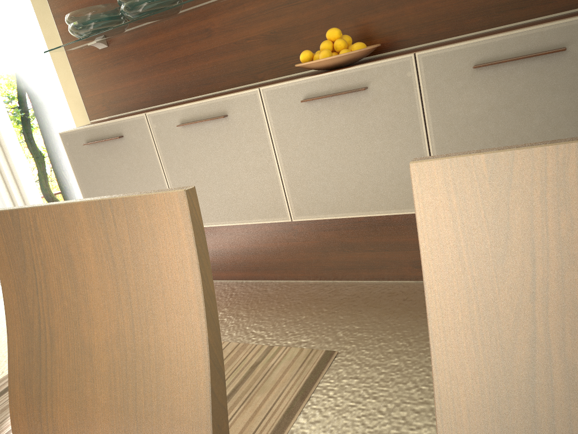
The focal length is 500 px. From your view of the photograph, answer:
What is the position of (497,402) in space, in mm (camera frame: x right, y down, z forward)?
(161, 143, 386)

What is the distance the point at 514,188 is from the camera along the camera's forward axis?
1.19ft

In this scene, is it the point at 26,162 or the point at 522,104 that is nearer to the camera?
the point at 522,104

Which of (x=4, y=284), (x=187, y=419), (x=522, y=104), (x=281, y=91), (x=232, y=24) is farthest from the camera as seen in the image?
(x=232, y=24)

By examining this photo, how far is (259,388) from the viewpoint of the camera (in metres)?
1.86

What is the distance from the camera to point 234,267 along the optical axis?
9.34 ft

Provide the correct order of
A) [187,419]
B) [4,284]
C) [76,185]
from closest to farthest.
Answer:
[187,419]
[4,284]
[76,185]

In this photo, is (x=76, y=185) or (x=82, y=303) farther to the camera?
(x=76, y=185)

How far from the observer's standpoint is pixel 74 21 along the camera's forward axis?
231 centimetres

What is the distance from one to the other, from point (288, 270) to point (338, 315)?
515 mm

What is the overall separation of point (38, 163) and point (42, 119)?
0.35 meters

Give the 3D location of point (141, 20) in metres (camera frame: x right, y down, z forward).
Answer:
(-0.66, -0.88, 2.25)

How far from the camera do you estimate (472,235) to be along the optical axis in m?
0.38

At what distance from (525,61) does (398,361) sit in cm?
109

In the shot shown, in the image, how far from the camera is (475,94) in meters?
1.63

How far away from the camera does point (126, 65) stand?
2.65 meters

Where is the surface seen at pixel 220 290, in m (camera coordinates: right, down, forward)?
(-0.38, 0.41, 2.81)

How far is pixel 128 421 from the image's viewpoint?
57cm

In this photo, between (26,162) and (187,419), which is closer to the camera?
(187,419)

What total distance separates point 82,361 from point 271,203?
1560 mm

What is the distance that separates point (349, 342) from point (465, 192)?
5.64ft

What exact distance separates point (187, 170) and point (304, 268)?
805 mm

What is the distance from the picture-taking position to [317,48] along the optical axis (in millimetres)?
2159
